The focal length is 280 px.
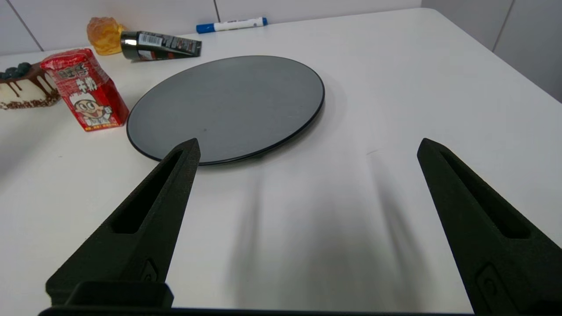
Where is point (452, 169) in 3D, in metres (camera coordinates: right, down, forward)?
(0.067, 0.004, 0.110)

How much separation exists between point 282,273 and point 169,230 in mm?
117

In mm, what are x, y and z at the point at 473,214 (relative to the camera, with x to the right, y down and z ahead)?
(63, 18, 93)

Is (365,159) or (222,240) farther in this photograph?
(365,159)

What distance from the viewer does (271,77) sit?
1.223ft

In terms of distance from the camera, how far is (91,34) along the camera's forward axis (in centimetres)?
50.1

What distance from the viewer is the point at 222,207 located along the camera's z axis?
237 millimetres

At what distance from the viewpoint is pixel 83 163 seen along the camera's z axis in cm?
29.6

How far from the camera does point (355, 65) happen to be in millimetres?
405

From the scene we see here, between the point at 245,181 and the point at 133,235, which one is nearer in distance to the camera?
the point at 133,235

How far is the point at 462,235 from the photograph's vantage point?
0.099 meters

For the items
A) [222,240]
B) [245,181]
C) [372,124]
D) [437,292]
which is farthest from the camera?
[372,124]

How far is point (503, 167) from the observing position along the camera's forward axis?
24.4 centimetres

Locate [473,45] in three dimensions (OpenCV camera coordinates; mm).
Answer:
(287, -172, 422)

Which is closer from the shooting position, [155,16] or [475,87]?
[475,87]

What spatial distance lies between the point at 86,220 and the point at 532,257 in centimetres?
28.6

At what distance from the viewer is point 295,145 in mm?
287

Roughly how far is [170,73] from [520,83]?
47.6 cm

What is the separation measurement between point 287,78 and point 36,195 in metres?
0.293

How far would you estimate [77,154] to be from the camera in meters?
0.310

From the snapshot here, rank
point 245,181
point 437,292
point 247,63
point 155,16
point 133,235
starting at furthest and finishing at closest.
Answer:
point 155,16, point 247,63, point 245,181, point 437,292, point 133,235

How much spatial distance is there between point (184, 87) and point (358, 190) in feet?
0.880

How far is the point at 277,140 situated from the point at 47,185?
23.2 cm
